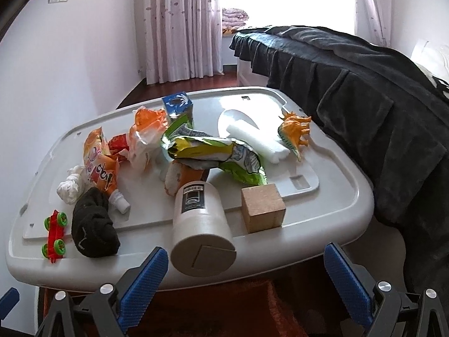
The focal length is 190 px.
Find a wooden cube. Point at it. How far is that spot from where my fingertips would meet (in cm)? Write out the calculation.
Where the fingertips would meet: pixel (248, 246), depth ~ 12.9 cm
Wooden cube: pixel (262, 208), depth ~ 18.3 cm
Ahead = object depth - fingertip depth = 18.3 - 12.9 = 5.4 cm
Right of the fingertips ~ 1.4 cm
Down from the fingertips ~ -2.2 cm
Distance = sqrt(ahead**2 + right**2 + down**2) = sqrt(5.4**2 + 1.4**2 + (-2.2)**2) = 6.0 cm
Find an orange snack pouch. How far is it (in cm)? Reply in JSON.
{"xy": [99, 161], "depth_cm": 19.8}
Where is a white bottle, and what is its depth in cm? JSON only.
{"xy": [200, 223], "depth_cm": 13.3}
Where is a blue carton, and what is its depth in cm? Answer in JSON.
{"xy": [178, 104], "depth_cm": 31.1}
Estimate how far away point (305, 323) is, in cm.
41.0
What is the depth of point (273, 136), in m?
0.328
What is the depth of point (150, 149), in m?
0.221
